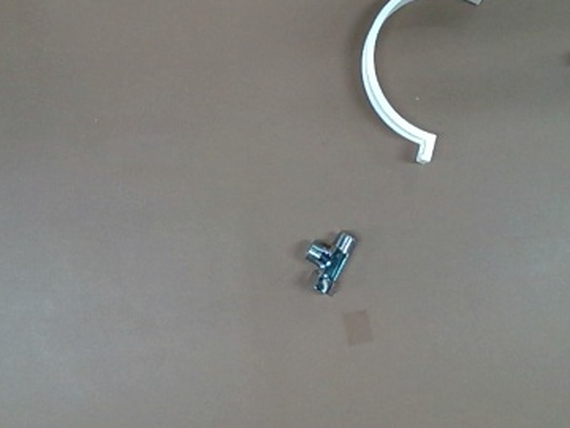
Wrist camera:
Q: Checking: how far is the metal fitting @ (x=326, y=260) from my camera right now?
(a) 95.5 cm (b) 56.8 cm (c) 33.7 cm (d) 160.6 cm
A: (b)
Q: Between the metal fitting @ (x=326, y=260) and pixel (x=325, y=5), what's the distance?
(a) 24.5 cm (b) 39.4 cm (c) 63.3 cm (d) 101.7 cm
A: (a)
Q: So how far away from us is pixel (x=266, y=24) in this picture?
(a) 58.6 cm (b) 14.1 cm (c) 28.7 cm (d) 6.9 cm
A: (a)
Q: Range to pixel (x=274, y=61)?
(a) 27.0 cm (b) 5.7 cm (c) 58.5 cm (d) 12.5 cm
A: (c)
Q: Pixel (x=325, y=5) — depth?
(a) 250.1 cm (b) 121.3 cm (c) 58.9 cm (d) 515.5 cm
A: (c)
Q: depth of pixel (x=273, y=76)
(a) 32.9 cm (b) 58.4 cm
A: (b)
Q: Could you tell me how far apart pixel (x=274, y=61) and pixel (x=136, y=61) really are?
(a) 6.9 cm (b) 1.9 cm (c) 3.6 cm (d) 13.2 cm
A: (d)
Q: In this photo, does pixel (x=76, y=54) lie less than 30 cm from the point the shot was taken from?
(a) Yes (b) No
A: (b)
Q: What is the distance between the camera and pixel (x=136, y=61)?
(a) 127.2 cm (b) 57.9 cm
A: (b)
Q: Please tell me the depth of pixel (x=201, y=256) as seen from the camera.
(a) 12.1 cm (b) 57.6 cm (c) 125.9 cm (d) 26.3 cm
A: (b)
